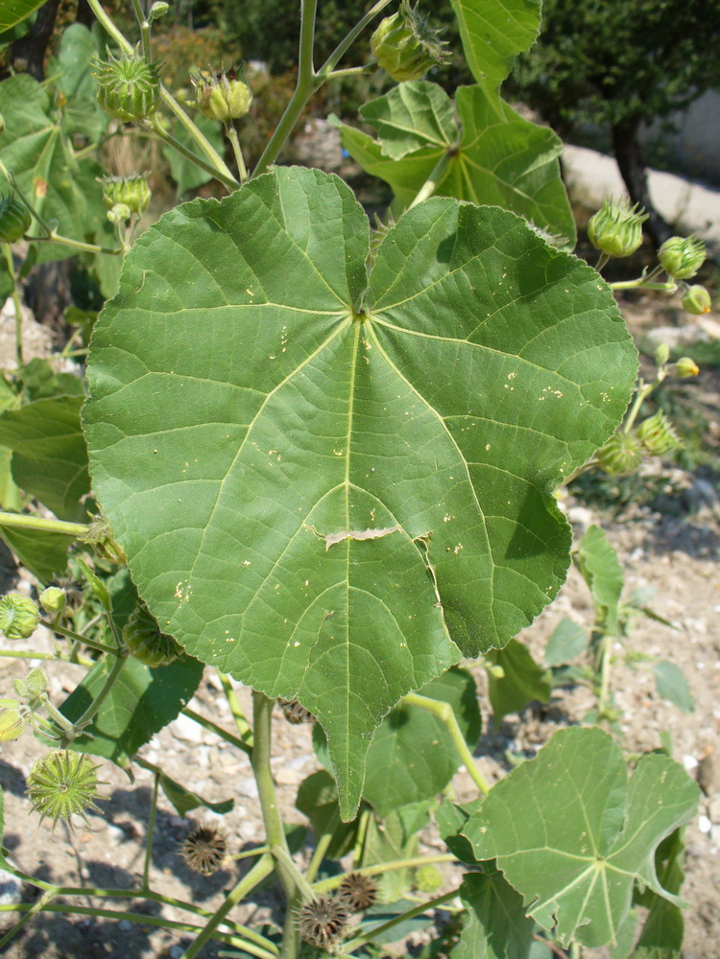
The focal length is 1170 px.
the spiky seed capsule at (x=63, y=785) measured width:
0.8 inches
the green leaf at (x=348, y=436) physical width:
5.4 inches
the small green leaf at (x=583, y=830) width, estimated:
2.9 inches
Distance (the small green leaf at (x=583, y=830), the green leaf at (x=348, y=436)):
7.3 inches
